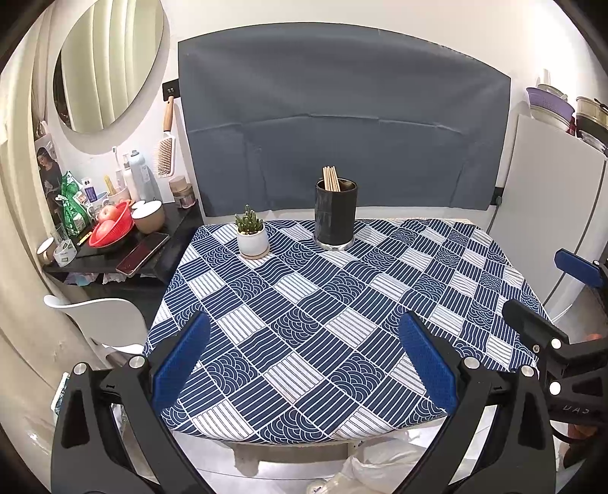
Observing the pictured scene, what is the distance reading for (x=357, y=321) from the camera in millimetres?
432

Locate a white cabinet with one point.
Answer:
(550, 227)

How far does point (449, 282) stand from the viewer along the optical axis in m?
0.50

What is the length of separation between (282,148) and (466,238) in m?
0.66

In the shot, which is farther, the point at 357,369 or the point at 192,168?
the point at 192,168

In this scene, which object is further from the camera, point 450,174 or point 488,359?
point 450,174

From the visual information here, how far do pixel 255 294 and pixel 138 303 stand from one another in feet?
1.22

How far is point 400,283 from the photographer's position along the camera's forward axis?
0.51 metres

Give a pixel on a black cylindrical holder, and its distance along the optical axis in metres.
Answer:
(334, 215), 0.563 metres

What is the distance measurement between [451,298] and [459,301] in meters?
0.02

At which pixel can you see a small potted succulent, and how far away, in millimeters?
[252,236], 547 millimeters

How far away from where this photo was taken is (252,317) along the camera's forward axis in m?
0.44

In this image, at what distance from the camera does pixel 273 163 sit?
68.4cm

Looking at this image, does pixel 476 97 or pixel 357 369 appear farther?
pixel 476 97

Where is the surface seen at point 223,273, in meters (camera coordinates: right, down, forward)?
(-0.194, 0.062, 0.548)

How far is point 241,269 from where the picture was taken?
555 mm

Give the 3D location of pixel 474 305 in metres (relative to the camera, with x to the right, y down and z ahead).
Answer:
(0.404, 0.136, 0.431)

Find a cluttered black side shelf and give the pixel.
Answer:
(113,262)

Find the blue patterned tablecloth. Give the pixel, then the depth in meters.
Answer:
(342, 323), 0.429 meters

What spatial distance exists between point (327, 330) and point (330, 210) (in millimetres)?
284

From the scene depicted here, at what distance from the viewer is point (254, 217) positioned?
55.8cm

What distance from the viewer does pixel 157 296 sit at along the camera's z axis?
544 mm

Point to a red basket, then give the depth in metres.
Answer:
(112, 231), 0.475 metres
